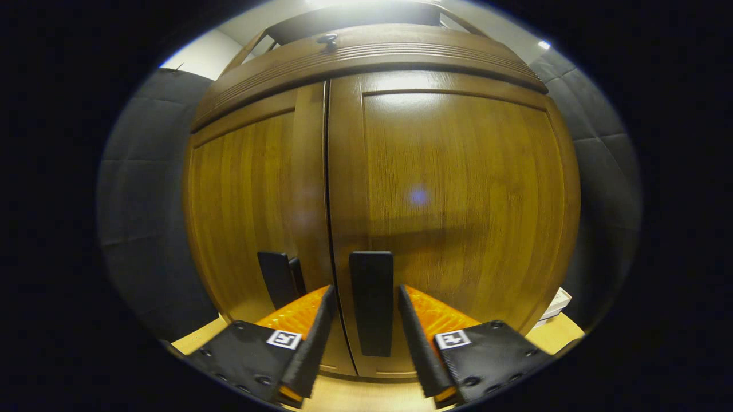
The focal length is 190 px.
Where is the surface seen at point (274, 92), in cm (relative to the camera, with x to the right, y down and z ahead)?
(-11.1, -15.8, 15.5)

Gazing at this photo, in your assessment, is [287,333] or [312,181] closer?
[287,333]

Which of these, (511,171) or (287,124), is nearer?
(511,171)

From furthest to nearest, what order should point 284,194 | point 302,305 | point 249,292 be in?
point 249,292, point 284,194, point 302,305

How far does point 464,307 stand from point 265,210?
235mm

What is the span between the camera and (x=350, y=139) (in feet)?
0.480

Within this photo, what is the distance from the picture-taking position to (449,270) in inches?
5.69

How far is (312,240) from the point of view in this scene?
163 mm

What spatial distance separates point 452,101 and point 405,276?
0.184 metres

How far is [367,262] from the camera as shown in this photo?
5.00 inches

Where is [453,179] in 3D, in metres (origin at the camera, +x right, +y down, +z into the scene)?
(0.070, -0.029, 0.136)

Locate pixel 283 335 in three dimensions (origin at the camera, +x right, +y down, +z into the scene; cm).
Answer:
(-4.0, 6.8, 6.2)

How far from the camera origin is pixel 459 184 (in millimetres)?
135

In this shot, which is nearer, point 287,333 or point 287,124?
point 287,333

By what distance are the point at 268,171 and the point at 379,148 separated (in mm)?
113

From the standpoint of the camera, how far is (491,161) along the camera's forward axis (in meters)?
0.127

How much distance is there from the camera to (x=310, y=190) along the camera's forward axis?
0.158 m

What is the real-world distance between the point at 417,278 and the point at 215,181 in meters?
0.272

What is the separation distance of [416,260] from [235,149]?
0.791 feet

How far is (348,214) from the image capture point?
15.4 centimetres

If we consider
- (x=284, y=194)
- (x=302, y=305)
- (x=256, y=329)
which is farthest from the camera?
(x=284, y=194)

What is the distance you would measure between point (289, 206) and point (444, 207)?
5.42 inches

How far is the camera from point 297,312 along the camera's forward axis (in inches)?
3.75
